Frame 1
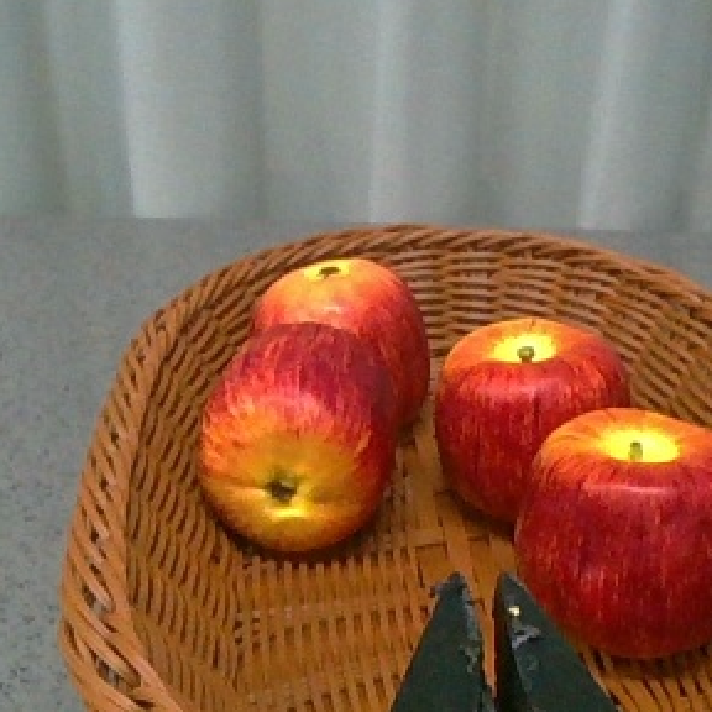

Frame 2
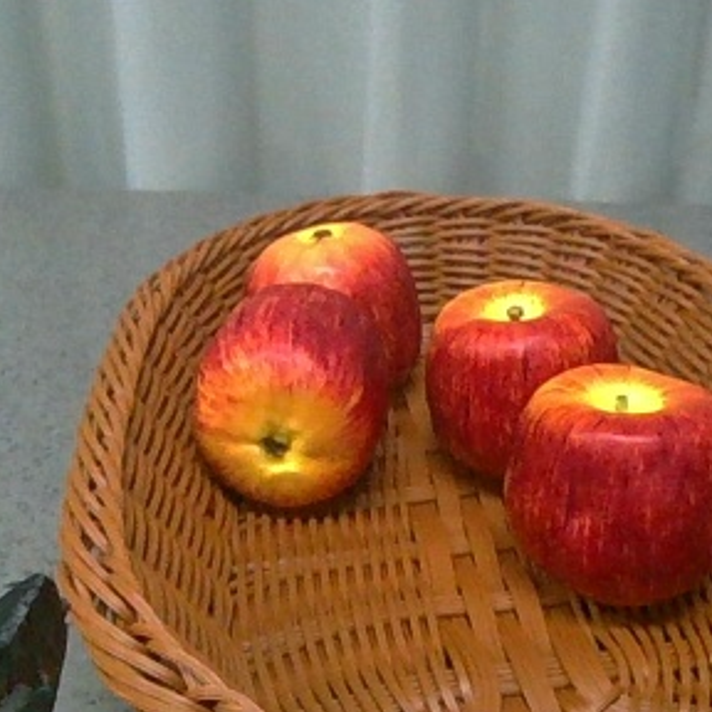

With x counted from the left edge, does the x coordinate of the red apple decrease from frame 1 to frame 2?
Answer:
no
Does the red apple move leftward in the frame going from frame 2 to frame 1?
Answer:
yes
